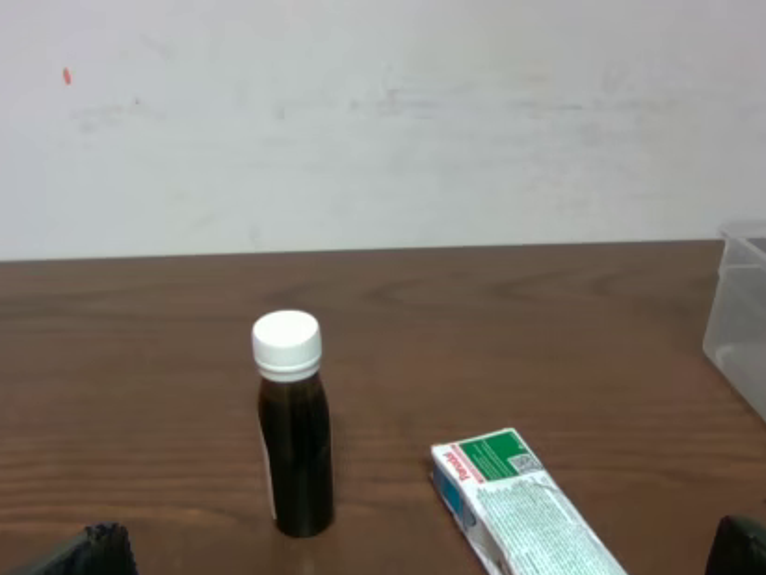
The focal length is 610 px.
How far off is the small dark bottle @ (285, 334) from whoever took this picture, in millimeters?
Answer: 259 millimeters.
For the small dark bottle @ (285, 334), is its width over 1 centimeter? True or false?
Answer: True.
